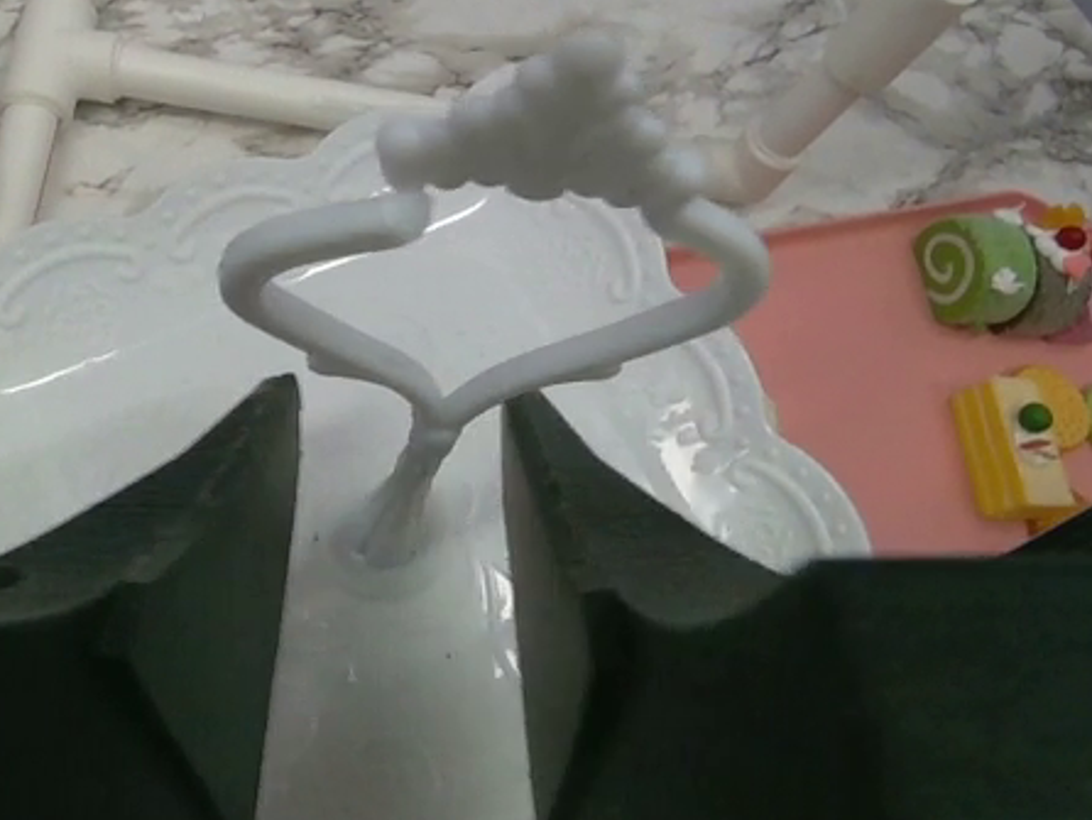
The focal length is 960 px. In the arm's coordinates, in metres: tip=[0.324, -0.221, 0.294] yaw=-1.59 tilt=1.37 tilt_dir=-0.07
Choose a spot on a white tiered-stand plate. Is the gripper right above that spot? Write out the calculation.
White tiered-stand plate: pixel (3, 395)
Where the gripper would land: (378, 445)
Error right in the picture ≈ -0.063 m
Error up in the picture ≈ 0.006 m
Picture right, in the arm's axes = (cos(yaw), sin(yaw)) = (cos(-1.59), sin(-1.59)) = (-0.019, -1.000)
Picture up, in the arm's axes = (-sin(yaw), cos(yaw)) = (1.000, -0.019)
Move = error right × picture right + error up × picture up = -0.063 × (-0.019, -1.000) + 0.006 × (1.000, -0.019) = (0.007, 0.063) m
Target = tip + move = (0.324, -0.221) + (0.007, 0.063) = (0.331, -0.158) m
Distance to move = √(0.007² + 0.063²) = 0.063 m
Lined up (within 0.02 m)? 0.063 ≥ 0.02, so no
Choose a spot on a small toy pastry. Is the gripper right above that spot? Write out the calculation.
Small toy pastry: pixel (1009, 444)
Where the gripper would land: (378, 445)
Error right in the picture ≈ 0.339 m
Error up in the picture ≈ 0.094 m
Picture right, in the arm's axes = (cos(yaw), sin(yaw)) = (cos(-1.59), sin(-1.59)) = (-0.019, -1.000)
Picture up, in the arm's axes = (-sin(yaw), cos(yaw)) = (1.000, -0.019)
Move = error right × picture right + error up × picture up = 0.339 × (-0.019, -1.000) + 0.094 × (1.000, -0.019) = (0.088, -0.341) m
Target = tip + move = (0.324, -0.221) + (0.088, -0.341) = (0.412, -0.562) m
Distance to move = √(0.088² + (-0.341)²) = 0.352 m
Lined up (within 0.02 m)? 0.352 ≥ 0.02, so no
